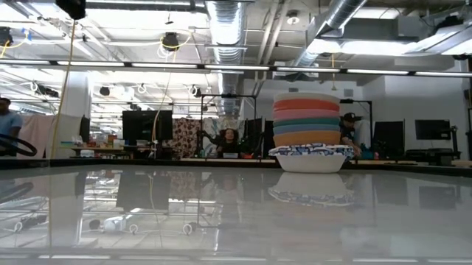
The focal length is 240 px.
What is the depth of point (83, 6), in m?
0.450
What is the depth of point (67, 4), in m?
0.417
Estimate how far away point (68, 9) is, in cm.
42.6
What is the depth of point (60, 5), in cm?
41.7
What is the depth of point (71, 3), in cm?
42.0
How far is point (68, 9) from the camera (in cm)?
42.7
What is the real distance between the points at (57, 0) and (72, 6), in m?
0.025
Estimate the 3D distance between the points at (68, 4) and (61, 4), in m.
0.011
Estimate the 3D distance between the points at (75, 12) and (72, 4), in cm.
1.4
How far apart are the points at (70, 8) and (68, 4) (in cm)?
0.9
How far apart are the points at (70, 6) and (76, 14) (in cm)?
1.6
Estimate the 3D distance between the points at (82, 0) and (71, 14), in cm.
4.2
